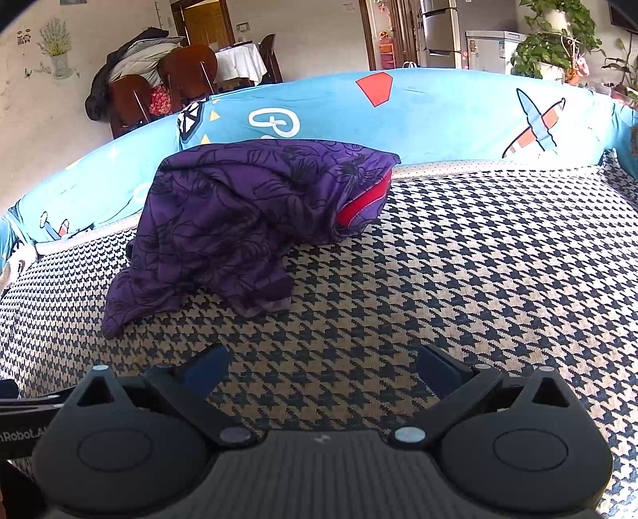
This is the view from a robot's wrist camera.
When point (223,210) and the blue cartoon-print backrest at (438,111) are compared by distance to the camera, the closer is point (223,210).
When point (199,170) and point (534,102) are compared by distance to the camera, the closer is point (199,170).
When point (337,62) and point (405,79) are compared by distance to the camera, the closer is point (405,79).
When point (77,280) and point (313,158) are compared by distance to the camera, the closer is point (313,158).
Point (223,210) lies at a distance from the blue cartoon-print backrest at (438,111) of about 0.377 metres.
Measured point to point, point (337,62) and point (534,102) are 3.777 metres apart.
